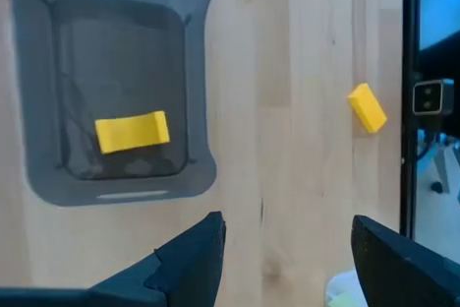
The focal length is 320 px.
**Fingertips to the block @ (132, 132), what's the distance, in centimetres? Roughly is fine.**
I estimate 25 cm.

